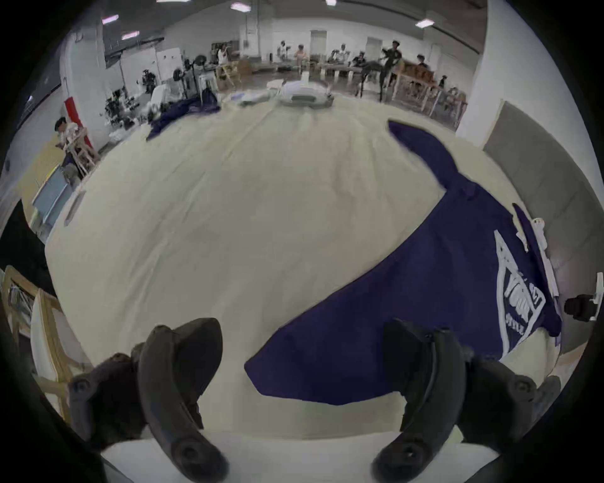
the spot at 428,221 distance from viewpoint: 23.3 cm
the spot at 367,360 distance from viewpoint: 13.9 cm
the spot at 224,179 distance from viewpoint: 27.0 cm
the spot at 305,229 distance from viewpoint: 22.0 cm
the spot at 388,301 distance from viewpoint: 16.7 cm
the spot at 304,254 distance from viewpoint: 20.2 cm
